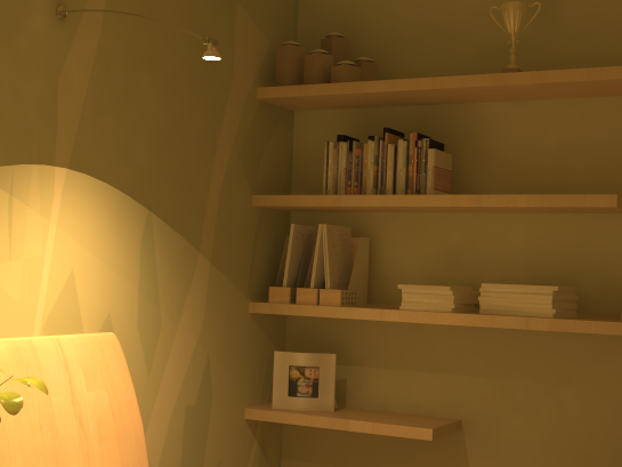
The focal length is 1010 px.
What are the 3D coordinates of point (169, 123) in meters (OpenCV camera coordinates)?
(-0.46, -0.36, 3.33)

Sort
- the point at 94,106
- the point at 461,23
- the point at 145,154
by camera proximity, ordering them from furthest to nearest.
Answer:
1. the point at 461,23
2. the point at 145,154
3. the point at 94,106

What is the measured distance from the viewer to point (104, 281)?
304cm

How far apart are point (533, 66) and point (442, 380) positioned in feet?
3.87

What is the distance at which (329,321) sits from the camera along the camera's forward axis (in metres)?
3.96

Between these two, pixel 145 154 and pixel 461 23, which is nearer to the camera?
pixel 145 154

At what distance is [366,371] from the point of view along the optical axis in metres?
3.88

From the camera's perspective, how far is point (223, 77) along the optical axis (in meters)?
3.62

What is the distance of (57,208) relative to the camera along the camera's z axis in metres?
2.86

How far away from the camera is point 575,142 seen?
11.7 feet

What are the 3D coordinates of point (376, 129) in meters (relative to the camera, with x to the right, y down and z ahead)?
(0.25, -0.40, 3.92)

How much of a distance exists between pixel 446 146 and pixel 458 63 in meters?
0.31

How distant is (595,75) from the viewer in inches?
128

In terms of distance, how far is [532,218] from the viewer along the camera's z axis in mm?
3614

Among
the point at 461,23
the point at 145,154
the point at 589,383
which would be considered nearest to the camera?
the point at 145,154

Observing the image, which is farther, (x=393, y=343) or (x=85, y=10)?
(x=393, y=343)

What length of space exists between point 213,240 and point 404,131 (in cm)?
86

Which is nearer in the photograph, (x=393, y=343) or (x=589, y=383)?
(x=589, y=383)

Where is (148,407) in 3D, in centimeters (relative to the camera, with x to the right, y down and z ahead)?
(-52, 56, 324)

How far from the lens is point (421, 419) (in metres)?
3.65

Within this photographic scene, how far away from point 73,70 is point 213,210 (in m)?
0.83

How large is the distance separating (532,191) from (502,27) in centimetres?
58

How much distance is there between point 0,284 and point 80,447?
481 mm
